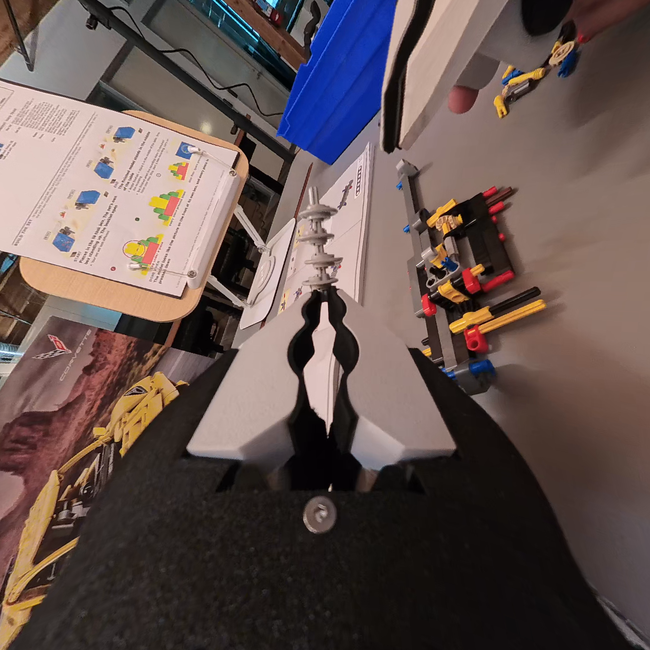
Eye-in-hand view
Find the depth of the spot at (461, 339).
(a) 9.3cm
(b) 27.2cm
(c) 15.9cm
c
Kindly provide the distance between the spot at (217, 58) and the spot at (461, 339).
(a) 624.9cm
(b) 305.2cm
a
How far off is the spot at (167, 310) from whoever took this picture?
(a) 40.0cm
(b) 22.4cm
a
Tell me how far into the scene the spot at (217, 58) sits, measured from the camera.
(a) 909.3cm
(b) 435.3cm
b
